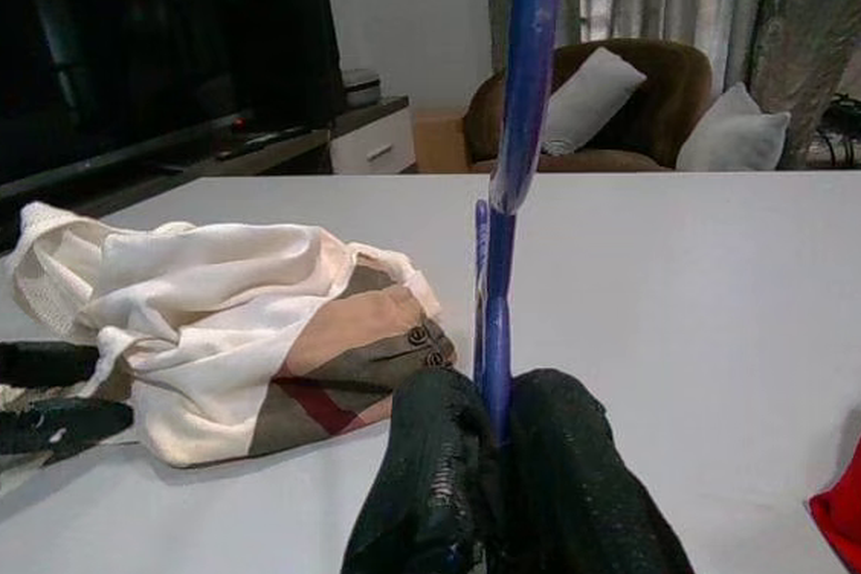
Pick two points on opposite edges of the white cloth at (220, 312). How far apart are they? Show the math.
Physical size ≈ 12.7 cm
Endpoints: (208, 459), (228, 225)
Size in the image = √((228 - 208)² + (459 - 225)²) = 235 px
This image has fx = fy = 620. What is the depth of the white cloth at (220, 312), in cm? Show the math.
Depth = focal length · physical size / size in the image = 620 · 12.7 / 235 = 33.5 cm
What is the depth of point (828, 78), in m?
1.143
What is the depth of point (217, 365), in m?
0.311
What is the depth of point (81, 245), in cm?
38.2
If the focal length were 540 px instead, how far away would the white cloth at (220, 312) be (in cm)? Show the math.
Depth = focal length · physical size / size in the image = 540 · 12.7 / 235 = 29.2 cm
